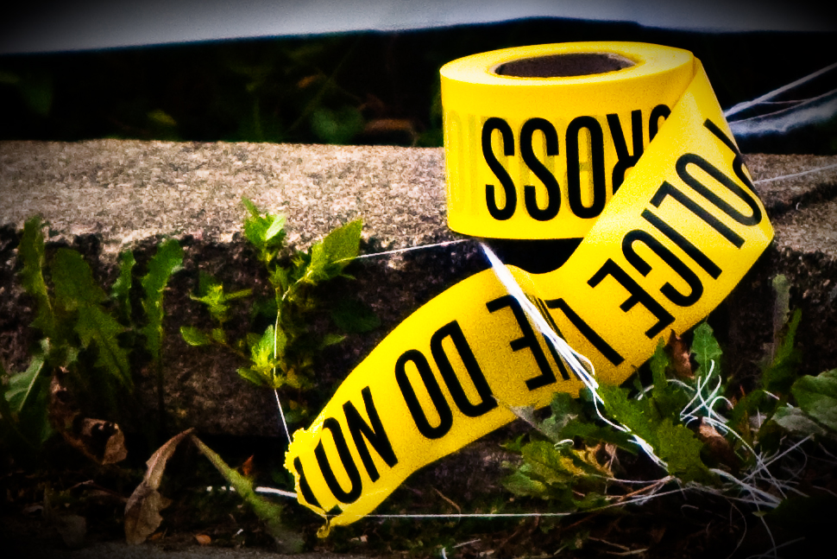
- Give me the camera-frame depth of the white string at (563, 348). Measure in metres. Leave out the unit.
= 0.471
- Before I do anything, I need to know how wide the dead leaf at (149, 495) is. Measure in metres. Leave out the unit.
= 0.017
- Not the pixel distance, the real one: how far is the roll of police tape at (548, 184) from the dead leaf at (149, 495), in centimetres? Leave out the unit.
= 21.8
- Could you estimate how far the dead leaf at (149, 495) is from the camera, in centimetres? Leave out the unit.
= 49.3
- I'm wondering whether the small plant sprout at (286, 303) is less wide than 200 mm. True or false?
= True.
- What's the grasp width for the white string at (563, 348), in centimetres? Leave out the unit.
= 0.5
